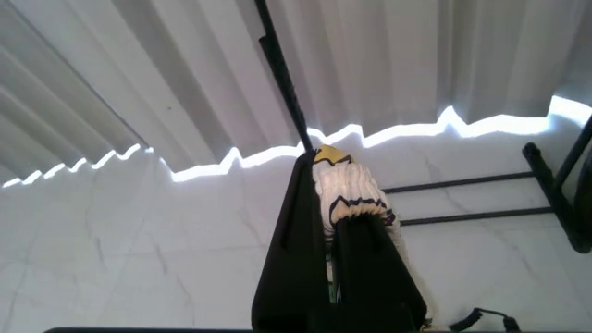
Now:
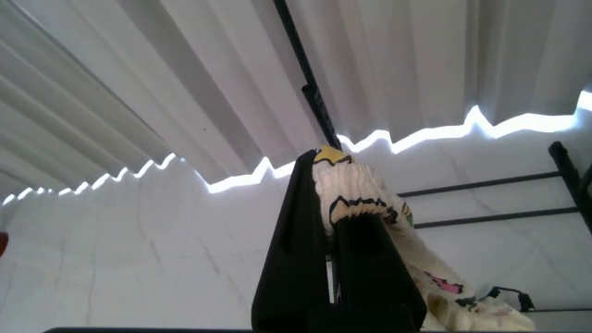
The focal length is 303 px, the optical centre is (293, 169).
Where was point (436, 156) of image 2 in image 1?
[409, 155]
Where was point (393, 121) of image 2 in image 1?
[366, 116]
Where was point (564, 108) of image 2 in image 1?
[537, 110]
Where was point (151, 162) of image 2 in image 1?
[112, 152]
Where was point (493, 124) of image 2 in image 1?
[467, 123]
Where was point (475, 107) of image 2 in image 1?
[450, 107]
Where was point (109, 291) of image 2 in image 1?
[41, 291]
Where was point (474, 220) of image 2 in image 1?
[446, 219]
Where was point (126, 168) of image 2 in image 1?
[84, 159]
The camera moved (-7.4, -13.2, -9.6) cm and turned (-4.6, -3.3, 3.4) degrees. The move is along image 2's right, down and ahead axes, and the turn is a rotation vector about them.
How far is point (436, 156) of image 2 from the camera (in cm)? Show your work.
Same point in image 1: (409, 155)
Lens distortion: small
Corrected for the turn = (409, 155) rotated by (4.6, 3.3, -3.4) degrees = (429, 122)
Shift in y = 122 − 156 = -34 px
Pixels from centre = 122 − 169 = -47 px
Depth = (focal length × move down − pixels from centre × move ahead) ÷ shift = (303 × (-13.2) − (-47) × (-9.6)) ÷ (-34) = (-3999.6 − 451.2) ÷ (-34) = -4450.8 ÷ (-34) = 130.9 cm
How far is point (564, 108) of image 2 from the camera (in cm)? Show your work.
Same point in image 1: (537, 110)
Lens distortion: small
Corrected for the turn = (537, 110) rotated by (4.6, 3.3, -3.4) degrees = (568, 64)
Shift in y = 64 − 108 = -44 px
Pixels from centre = 64 − 169 = -105 px
Depth = (focal length × move down − pixels from centre × move ahead) ÷ shift = (303 × (-13.2) − (-105) × (-9.6)) ÷ (-44) = (-3999.6 − 1008) ÷ (-44) = -5007.6 ÷ (-44) = 113.8 cm
